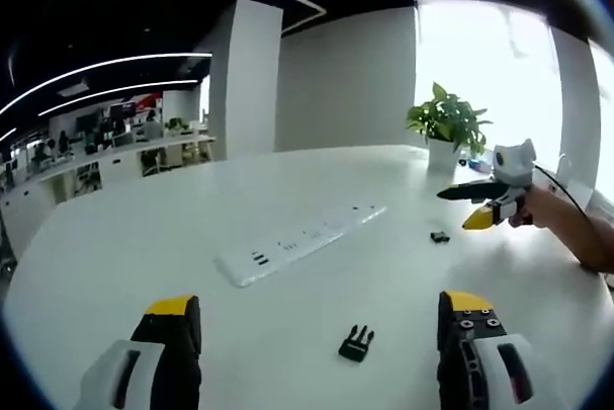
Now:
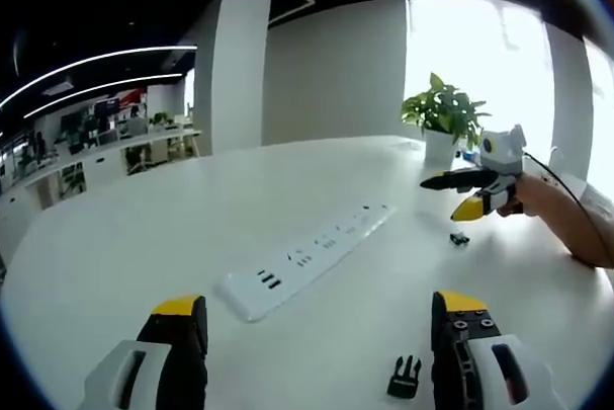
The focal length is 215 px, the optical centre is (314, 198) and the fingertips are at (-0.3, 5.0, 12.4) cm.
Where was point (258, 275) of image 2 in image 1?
[251, 255]
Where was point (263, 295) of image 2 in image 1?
[253, 268]
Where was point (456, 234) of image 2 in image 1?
[437, 233]
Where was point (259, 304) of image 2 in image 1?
[249, 274]
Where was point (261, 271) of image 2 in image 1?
[254, 252]
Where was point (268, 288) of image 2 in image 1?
[258, 264]
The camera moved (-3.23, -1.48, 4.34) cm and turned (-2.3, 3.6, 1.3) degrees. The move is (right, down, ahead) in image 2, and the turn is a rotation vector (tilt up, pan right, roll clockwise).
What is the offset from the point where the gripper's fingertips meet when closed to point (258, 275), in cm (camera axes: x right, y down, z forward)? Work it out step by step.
Match in image 1: (251, 255)
Lens distortion: small
Without the rotation = (251, 255) rotated by (2.3, -3.6, -1.3) degrees = (238, 248)
Shift in y = 248 - 275 = -27 px
Pixels from centre = 248 - 198 = 50 px
Depth = (focal length * move down - pixels from centre * move ahead) / shift = (215 * (-1.48) - 50 * 4.34) / (-27) = (-318.2 - 217) / (-27) = -535.2 / (-27) = 19.8 cm
Right of the camera: about -5.6 cm
Down from the camera: about 7.7 cm
From the fingertips = (right, down, depth) - fingertips = (-5.6, 7.7, 19.8) - (-0.3, 5.0, 12.4) = (-5.3, 2.7, 7.4) cm
Would the fingertips close on that exact spot? no
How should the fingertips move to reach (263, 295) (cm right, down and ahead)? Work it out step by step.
Match in image 1: (253, 268)
Lens distortion: small
Without the rotation = (253, 268) rotated by (2.3, -3.6, -1.3) degrees = (241, 261)
Shift in y = 261 - 295 = -34 px
Pixels from centre = 261 - 198 = 63 px
Depth = (focal length * move down - pixels from centre * move ahead) / shift = (215 * (-1.48) - 63 * 4.34) / (-34) = (-318.2 - 273.42) / (-34) = -591.62 / (-34) = 17.4 cm
Right of the camera: about -4.6 cm
Down from the camera: about 8.6 cm
From the fingertips = (right, down, depth) - fingertips = (-4.6, 8.6, 17.4) - (-0.3, 5.0, 12.4) = (-4.3, 3.6, 5.0) cm
Would the fingertips close on that exact spot? no
